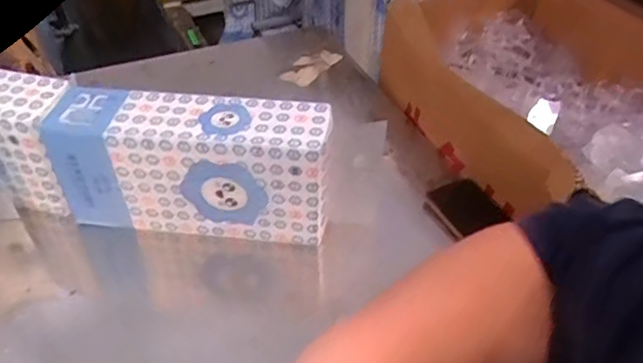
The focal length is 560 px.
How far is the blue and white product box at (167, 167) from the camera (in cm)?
68.0
